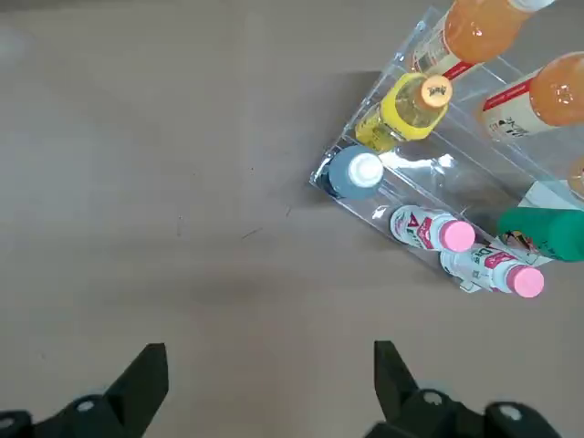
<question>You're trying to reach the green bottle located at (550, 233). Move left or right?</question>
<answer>right</answer>
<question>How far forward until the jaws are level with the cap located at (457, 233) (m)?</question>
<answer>0.283 m</answer>
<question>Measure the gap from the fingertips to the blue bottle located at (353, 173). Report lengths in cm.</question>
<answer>28.4 cm</answer>
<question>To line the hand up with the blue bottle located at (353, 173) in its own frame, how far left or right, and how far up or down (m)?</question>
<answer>right by 0.077 m, then up by 0.079 m</answer>
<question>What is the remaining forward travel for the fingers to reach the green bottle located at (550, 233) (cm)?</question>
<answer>27.9 cm</answer>
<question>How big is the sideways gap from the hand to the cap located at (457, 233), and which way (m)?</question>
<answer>right by 0.210 m</answer>
